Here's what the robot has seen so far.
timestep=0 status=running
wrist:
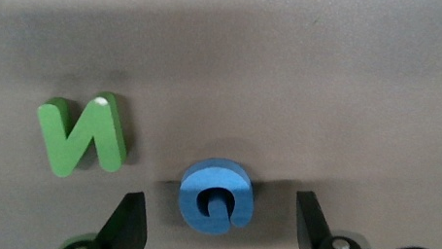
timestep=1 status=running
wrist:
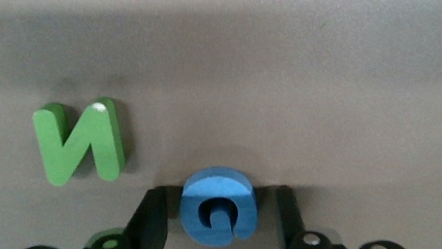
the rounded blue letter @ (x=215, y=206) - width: 3.0 cm
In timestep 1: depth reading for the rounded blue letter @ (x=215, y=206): 15.0 cm
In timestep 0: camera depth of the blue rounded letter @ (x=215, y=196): 15.8 cm
